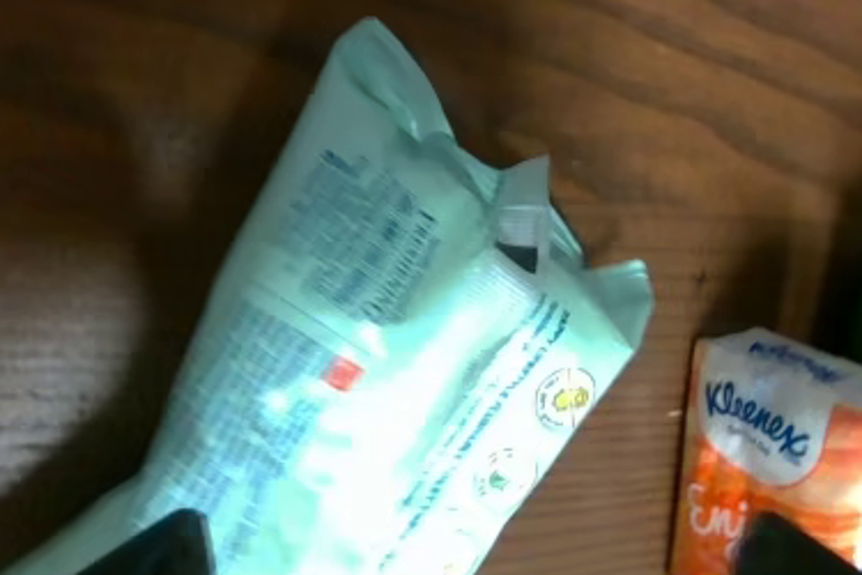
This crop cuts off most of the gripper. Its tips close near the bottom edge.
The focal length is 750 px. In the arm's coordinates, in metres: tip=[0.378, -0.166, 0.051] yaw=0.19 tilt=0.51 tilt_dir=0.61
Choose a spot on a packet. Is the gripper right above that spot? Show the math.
Packet: at (817, 435)
Going straight down, the gripper lands at: (380, 456)
Error right in the image ~ 0.092 m
Error up in the image ~ -0.012 m, after correcting for the viewing angle (in raw pixels, the point is above the landing spot)
Image right, in the arm's axes = (cos(yaw), sin(yaw)) = (cos(0.19), sin(0.19)) = (0.982, 0.189)
Image up, in the arm's axes = (-sin(yaw), cos(yaw)) = (-0.189, 0.982)
Move = error right * image right + error up * image up = 0.092 * (0.982, 0.189) + (-0.012) * (-0.189, 0.982) = (0.093, 0.006) m
New position = tip + move = (0.378, -0.166) + (0.093, 0.006) = (0.471, -0.160) m
Distance to move = sqrt(0.093**2 + 0.006**2) = 0.093 m
Lined up (within 0.02 m)? 0.093 >= 0.02, so no
